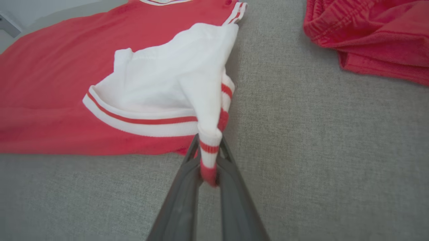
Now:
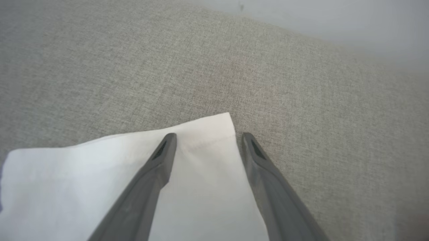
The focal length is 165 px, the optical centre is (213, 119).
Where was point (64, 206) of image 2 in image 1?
[155, 20]
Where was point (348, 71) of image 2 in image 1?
out of view
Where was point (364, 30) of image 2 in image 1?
out of view
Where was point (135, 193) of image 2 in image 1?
on the gripper
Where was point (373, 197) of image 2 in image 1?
out of view
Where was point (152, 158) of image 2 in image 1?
on the gripper
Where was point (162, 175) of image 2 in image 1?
on the gripper
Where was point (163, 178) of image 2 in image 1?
on the gripper
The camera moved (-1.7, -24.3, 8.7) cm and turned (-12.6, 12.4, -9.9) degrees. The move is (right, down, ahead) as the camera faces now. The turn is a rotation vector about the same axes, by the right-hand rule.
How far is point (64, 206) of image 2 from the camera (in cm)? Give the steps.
In image 1: (155, 20)
Lens distortion: too large to triangulate
Depth by eye ≈ 8.2 cm
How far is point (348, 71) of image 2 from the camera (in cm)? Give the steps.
In image 1: out of view, so can't triangulate
Depth by eye ≈ 14.1 cm
